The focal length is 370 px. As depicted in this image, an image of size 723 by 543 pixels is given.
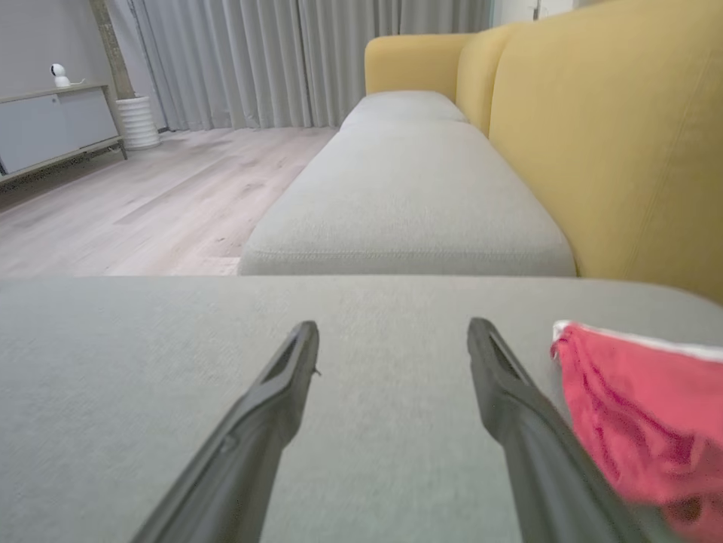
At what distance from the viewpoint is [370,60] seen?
2.568 meters

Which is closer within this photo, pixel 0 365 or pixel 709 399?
pixel 709 399

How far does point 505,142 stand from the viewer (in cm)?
113.4

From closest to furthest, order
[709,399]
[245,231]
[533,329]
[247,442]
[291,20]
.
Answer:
1. [247,442]
2. [709,399]
3. [533,329]
4. [245,231]
5. [291,20]

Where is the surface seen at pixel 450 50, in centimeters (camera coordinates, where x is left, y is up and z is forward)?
(-56.9, 139.8, 241.7)

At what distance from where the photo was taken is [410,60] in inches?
98.21

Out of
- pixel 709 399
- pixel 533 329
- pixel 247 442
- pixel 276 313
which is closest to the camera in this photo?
pixel 247 442

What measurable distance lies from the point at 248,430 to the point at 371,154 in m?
0.949

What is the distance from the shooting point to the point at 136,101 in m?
2.991

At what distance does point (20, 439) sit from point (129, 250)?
137.5 cm

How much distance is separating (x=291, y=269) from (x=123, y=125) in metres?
3.111

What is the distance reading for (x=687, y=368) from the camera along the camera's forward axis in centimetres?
21.9

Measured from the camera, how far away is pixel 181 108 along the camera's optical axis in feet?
12.313

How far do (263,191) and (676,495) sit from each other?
2.000 metres

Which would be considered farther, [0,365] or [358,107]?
[358,107]

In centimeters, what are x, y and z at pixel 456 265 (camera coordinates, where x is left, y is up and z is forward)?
(-14.3, 1.0, 55.6)

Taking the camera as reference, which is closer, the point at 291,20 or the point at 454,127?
the point at 454,127

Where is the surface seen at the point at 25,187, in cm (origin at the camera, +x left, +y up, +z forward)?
(204.8, 51.2, 237.6)

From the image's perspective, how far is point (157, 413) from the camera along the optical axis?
0.261 meters

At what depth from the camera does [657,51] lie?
439mm

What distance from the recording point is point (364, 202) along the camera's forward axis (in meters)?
0.674

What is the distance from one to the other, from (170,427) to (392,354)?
0.544ft

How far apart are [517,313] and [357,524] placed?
0.786ft
